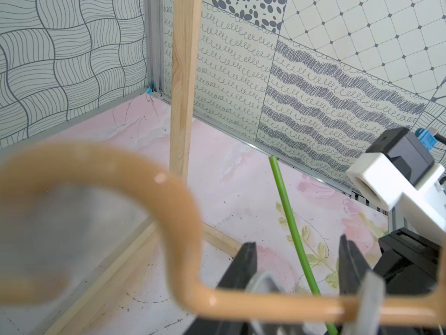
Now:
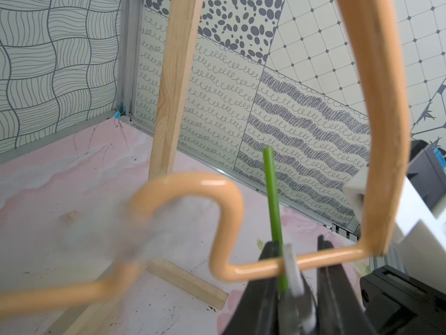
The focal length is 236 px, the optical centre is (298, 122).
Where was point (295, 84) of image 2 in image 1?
[310, 52]
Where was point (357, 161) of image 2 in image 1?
[376, 129]
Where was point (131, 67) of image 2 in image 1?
[157, 45]
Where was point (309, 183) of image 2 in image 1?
[329, 152]
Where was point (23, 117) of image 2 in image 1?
[70, 93]
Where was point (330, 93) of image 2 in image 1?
[346, 59]
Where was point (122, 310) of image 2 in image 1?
[157, 254]
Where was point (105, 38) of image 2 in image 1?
[131, 18]
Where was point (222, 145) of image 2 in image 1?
[243, 117]
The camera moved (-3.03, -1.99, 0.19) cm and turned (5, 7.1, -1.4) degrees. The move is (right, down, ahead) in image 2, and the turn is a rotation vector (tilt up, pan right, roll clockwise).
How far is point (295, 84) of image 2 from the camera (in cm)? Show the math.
Same point in image 1: (310, 52)
Lens distortion: small, but non-square pixels can throw off triangulation
Depth ≈ 54.0 cm
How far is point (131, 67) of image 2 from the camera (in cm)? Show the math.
Same point in image 1: (157, 45)
Lens distortion: small, but non-square pixels can throw off triangulation
Depth ≈ 60.7 cm
